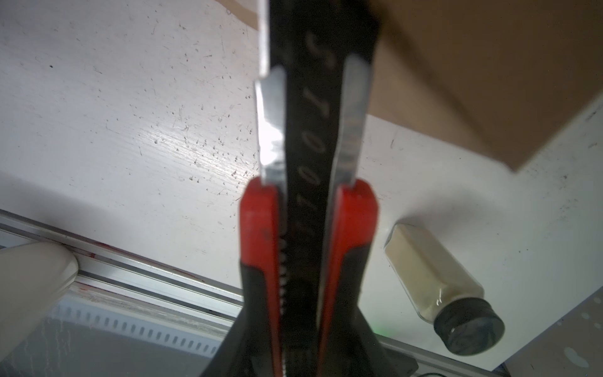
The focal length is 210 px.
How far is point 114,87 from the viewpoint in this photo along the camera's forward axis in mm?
176

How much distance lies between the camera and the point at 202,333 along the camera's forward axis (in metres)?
0.29

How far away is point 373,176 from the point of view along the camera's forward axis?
0.707 feet

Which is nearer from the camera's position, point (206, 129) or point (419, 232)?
point (206, 129)

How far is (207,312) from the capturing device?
28.1 centimetres

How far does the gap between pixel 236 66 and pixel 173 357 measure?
0.38m

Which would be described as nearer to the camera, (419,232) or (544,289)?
(419,232)

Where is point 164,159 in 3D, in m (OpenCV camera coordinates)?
(-0.130, -0.023, 0.201)

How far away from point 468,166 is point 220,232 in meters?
0.27

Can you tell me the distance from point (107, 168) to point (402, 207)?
0.30 m

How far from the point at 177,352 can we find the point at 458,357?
1.436 ft

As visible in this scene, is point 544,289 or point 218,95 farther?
point 544,289

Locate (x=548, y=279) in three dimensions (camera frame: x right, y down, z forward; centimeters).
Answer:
(33.2, 11.9, 28.2)

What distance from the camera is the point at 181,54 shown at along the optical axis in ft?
0.56

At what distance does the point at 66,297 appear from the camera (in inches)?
10.16

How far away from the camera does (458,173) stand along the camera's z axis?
0.716 ft

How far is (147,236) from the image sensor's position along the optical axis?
23.2 cm
